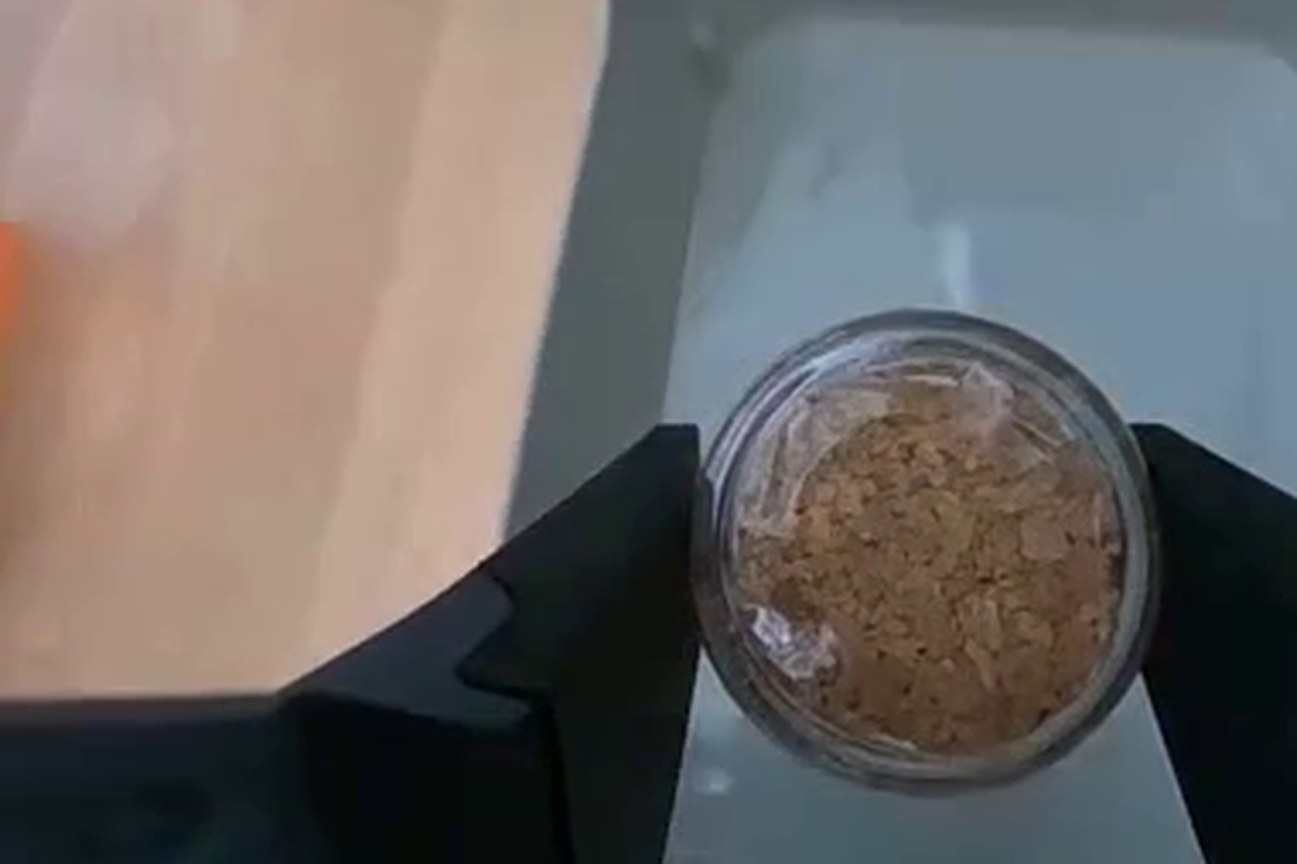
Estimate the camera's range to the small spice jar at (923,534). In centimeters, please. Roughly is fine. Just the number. 8
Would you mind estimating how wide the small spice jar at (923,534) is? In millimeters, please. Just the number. 35
